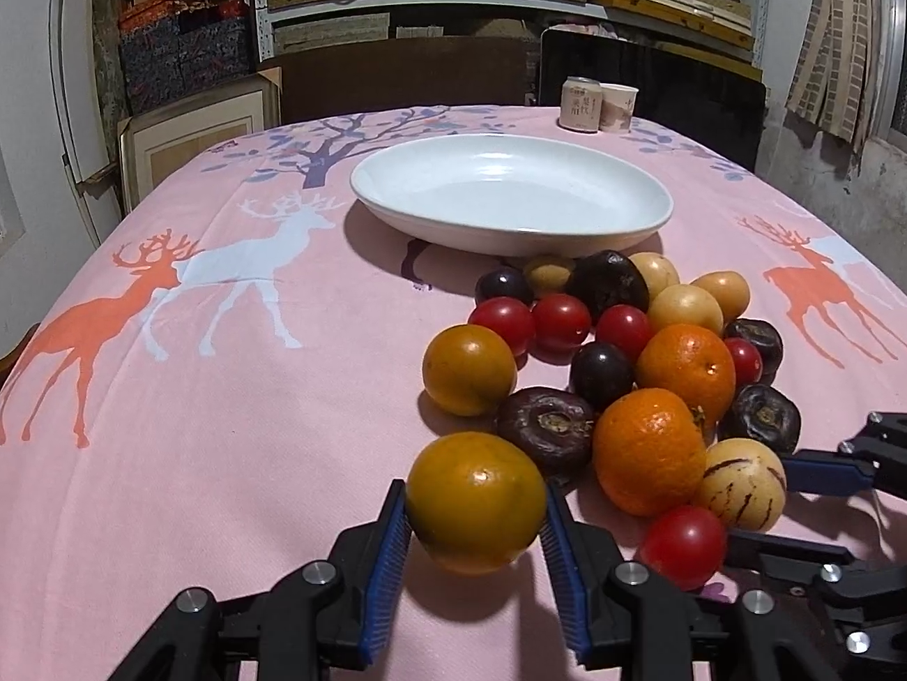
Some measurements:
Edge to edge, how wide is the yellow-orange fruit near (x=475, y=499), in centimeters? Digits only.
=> 3.6
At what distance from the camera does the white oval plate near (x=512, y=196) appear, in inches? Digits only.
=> 13.3
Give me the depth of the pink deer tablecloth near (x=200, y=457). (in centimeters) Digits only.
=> 15.7
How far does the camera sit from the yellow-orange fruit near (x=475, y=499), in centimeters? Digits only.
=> 9.7
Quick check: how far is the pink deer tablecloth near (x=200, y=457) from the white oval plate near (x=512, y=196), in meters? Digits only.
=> 0.304
